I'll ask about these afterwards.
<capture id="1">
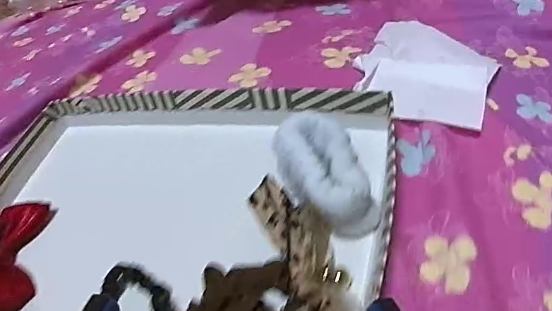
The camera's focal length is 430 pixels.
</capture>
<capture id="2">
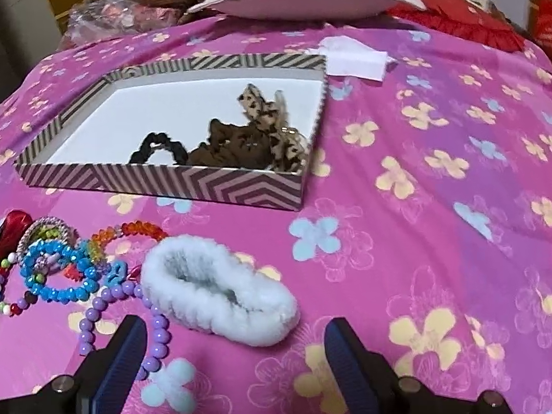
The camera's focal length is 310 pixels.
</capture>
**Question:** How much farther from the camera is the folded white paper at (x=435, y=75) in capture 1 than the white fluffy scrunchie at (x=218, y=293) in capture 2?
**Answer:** 16.5cm

